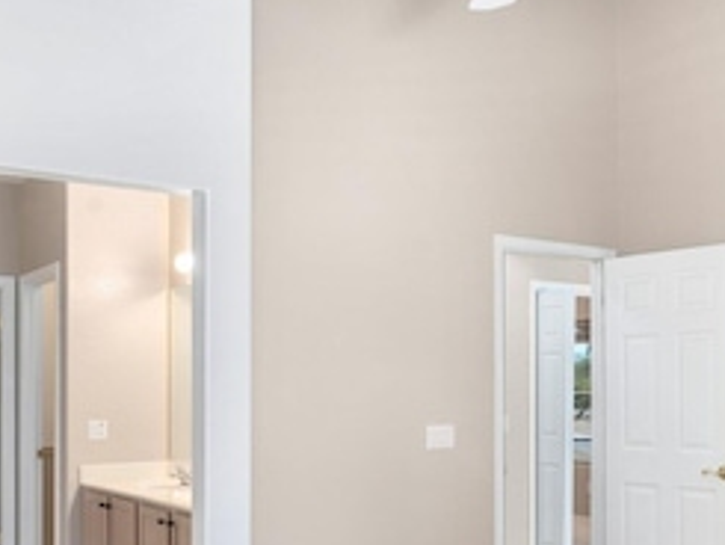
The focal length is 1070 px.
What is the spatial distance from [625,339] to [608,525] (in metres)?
0.97

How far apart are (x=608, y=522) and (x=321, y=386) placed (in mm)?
1842

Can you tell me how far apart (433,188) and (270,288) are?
95 centimetres

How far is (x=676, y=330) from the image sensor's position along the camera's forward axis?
507 centimetres

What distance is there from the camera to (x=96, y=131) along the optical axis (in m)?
4.11

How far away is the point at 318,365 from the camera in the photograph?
4530 mm

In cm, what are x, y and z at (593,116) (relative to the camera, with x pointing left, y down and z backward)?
(-118, -79, -546)

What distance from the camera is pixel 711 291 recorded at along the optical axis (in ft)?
16.1

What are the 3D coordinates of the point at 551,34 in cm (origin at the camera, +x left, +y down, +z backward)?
(-95, -117, -535)

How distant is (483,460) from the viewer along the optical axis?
4927 millimetres

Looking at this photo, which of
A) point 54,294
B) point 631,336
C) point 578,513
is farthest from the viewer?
point 578,513

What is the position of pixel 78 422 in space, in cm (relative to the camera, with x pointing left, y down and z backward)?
(156, 84, -605)

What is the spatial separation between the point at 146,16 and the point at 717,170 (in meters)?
2.64

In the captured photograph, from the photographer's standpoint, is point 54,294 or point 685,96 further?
point 54,294

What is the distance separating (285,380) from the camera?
14.6 feet

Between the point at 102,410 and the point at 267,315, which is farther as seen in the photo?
the point at 102,410

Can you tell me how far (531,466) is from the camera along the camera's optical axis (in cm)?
670

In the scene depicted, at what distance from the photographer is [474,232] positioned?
5007mm

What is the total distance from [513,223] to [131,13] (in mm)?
1963

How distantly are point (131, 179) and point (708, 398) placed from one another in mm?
2736

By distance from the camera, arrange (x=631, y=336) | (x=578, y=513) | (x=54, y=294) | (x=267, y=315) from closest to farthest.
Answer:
(x=267, y=315) → (x=631, y=336) → (x=54, y=294) → (x=578, y=513)

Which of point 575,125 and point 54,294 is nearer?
point 575,125

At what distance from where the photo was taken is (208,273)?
431 cm
